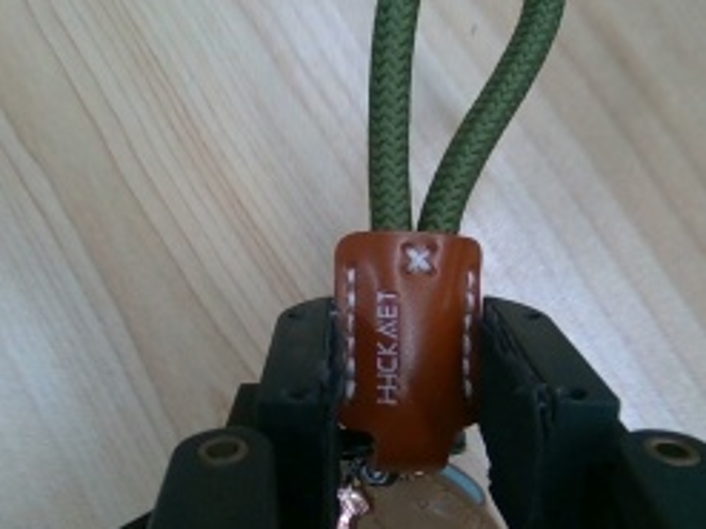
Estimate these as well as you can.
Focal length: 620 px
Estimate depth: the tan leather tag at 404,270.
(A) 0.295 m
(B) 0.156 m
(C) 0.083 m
(C) 0.083 m
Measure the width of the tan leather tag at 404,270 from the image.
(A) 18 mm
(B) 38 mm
(A) 18 mm
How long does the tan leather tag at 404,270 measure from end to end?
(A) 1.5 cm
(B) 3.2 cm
(B) 3.2 cm
